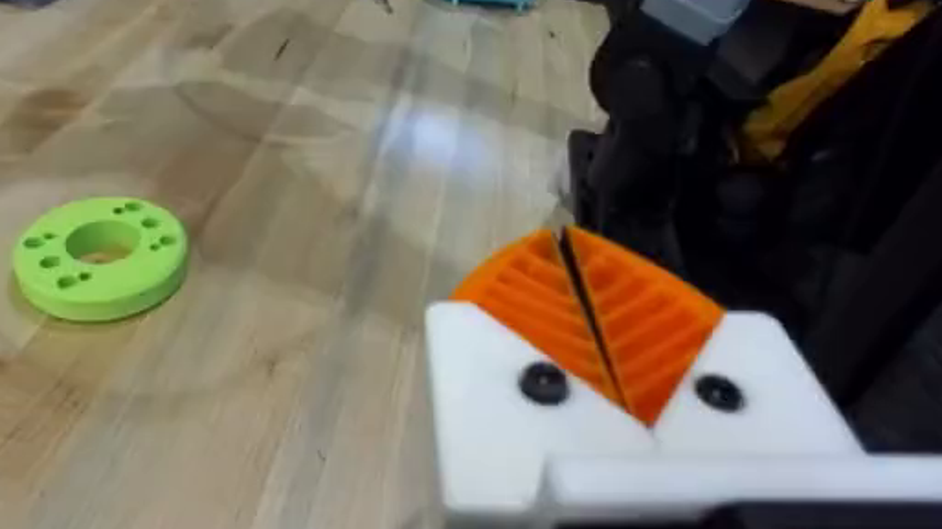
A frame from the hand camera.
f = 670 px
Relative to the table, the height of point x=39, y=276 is 2.0 cm.
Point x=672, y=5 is 16.5 cm above the table.
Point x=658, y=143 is 7.9 cm above the table.
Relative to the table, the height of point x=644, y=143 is 7.6 cm.
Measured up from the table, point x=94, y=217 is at 1.9 cm.
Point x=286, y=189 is 0.0 cm above the table.
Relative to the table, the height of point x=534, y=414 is 20.5 cm.
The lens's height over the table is 27.5 cm.
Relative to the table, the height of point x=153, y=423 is 0.0 cm.
